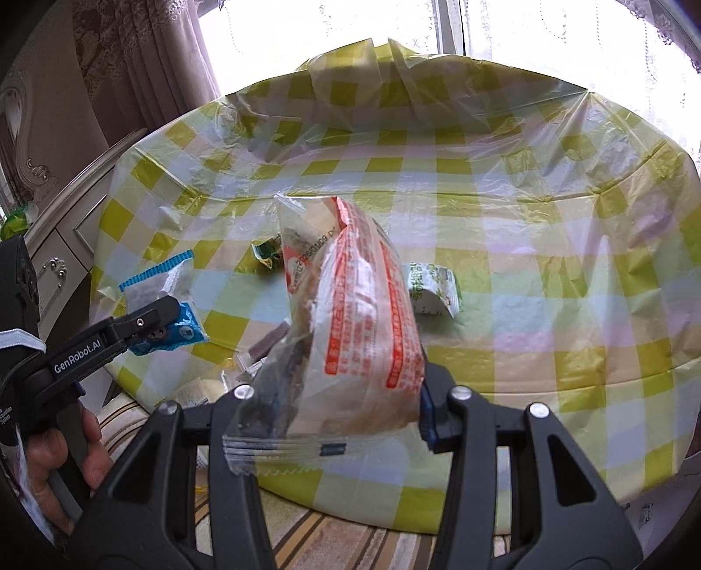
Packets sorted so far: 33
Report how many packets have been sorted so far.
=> 33 packets
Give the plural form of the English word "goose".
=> geese
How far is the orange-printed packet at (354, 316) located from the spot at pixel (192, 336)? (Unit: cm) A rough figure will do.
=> approximately 15 cm
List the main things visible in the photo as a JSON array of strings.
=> ["clear packet with red print", "blue and white packet", "small green packets", "yellow checked cover", "black grippers", "hand", "curtains", "window", "drawers", "striped fabric"]
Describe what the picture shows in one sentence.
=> A black gripper holds up a clear packet with red print in front of a yellow checked plastic cover with other small packets on it, while a hand at the left works a second gripper holding a blue and white packet.
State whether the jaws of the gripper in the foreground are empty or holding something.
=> holding something
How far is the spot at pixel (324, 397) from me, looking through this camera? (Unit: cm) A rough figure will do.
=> approximately 7 cm
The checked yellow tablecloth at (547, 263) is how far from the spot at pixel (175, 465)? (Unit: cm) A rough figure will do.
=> approximately 31 cm
